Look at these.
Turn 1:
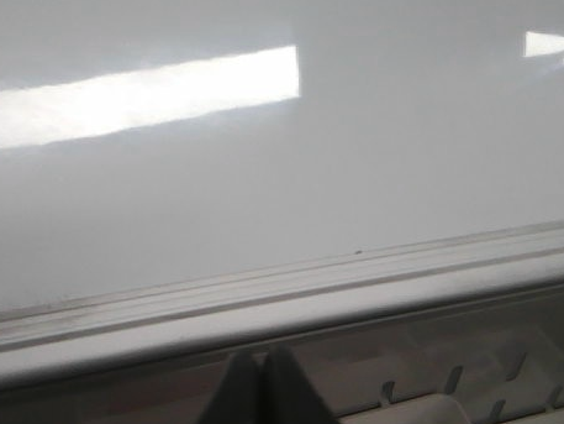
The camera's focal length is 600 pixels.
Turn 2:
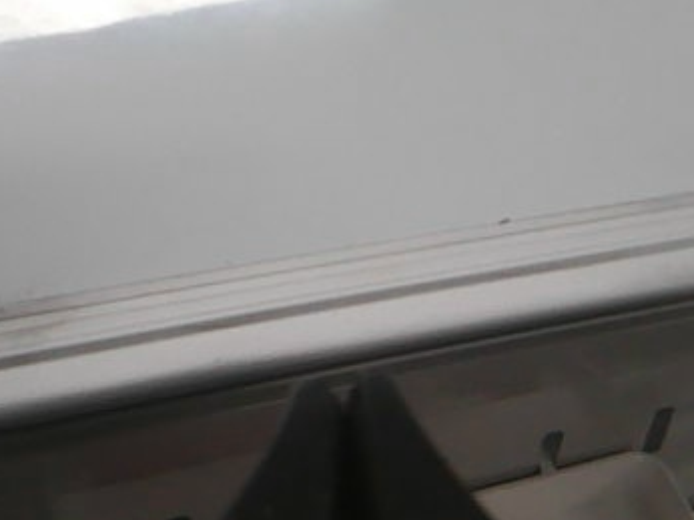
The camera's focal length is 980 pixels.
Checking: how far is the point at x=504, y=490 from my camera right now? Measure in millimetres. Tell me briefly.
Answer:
338 mm or so.
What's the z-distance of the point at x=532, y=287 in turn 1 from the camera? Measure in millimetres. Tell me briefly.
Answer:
I'd estimate 254 mm.
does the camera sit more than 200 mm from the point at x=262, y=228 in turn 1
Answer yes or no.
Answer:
Yes.
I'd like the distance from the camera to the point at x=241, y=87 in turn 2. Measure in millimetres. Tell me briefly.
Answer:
It's roughly 263 mm from the lens.
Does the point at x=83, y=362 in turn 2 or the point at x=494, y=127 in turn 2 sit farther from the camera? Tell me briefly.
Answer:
The point at x=494, y=127 in turn 2 is further away.
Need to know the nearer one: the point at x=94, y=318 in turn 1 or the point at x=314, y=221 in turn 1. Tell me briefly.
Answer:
The point at x=94, y=318 in turn 1 is the nearer one.
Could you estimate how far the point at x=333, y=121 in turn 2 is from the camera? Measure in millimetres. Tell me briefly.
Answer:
Its depth is about 260 mm.
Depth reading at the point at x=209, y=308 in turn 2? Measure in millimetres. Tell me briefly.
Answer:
The depth is 220 mm.
